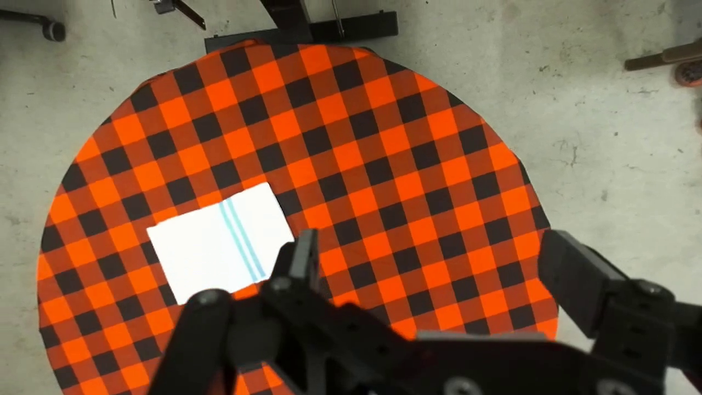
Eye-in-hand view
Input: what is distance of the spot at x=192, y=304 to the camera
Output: Close to 10.5 cm.
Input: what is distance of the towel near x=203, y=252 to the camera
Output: Close to 69.2 cm.
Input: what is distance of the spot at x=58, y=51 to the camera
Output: Close to 136.2 cm.
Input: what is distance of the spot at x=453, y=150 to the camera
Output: Close to 66.3 cm.
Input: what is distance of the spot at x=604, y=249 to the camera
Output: Close to 145.4 cm.
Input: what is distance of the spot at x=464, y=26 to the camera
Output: Close to 132.0 cm.
